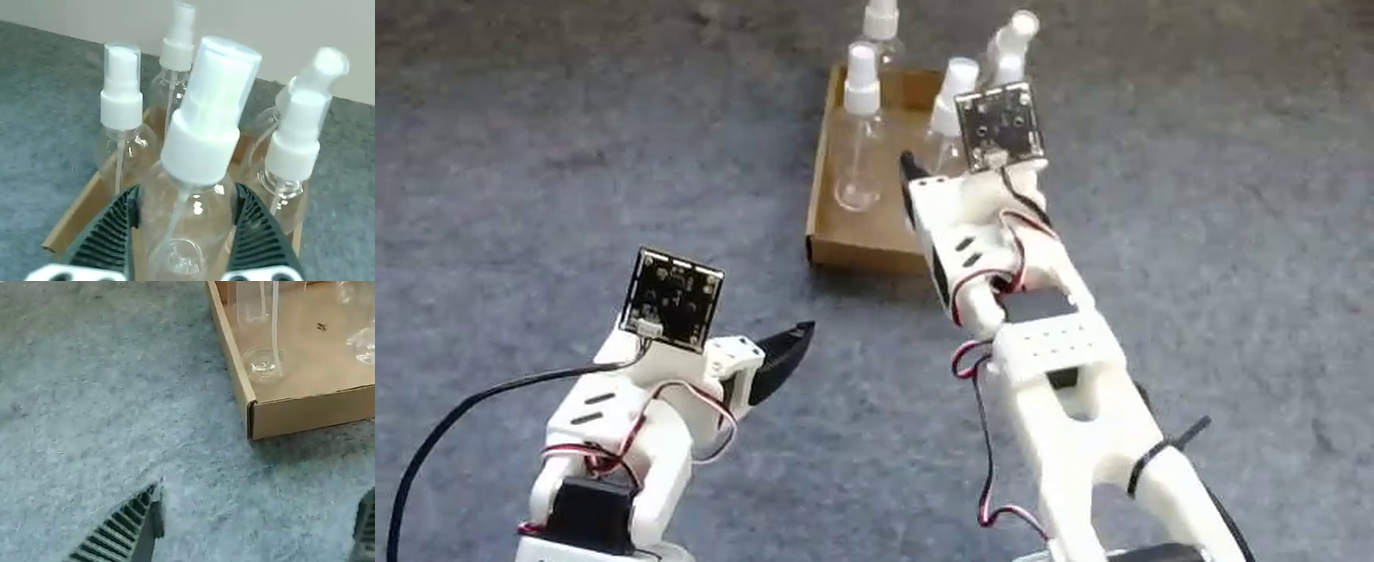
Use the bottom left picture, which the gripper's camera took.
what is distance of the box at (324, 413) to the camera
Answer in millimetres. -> Approx. 220 millimetres
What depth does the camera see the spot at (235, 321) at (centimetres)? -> Approx. 30.6 centimetres
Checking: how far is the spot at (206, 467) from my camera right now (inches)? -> Approx. 9.1 inches
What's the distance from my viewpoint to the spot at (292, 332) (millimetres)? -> Approx. 291 millimetres
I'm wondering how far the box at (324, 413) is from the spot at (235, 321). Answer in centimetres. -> Approx. 12.5 centimetres
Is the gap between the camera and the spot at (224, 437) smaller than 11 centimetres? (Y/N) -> N
